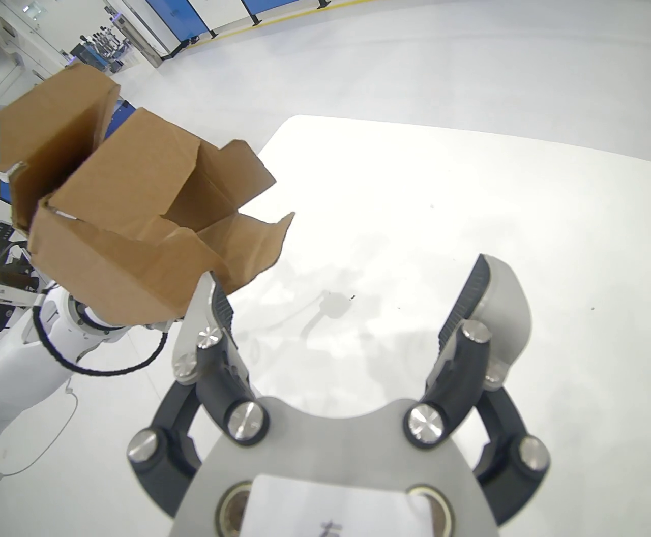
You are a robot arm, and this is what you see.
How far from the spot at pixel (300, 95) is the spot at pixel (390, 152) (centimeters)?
203.5cm

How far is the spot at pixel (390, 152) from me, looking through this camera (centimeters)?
51.5cm

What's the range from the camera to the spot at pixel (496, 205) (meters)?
0.386m

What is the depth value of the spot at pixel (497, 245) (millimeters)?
359mm

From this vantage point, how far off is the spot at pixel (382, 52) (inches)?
76.4in

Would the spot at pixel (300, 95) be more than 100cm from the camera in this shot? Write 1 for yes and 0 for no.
1

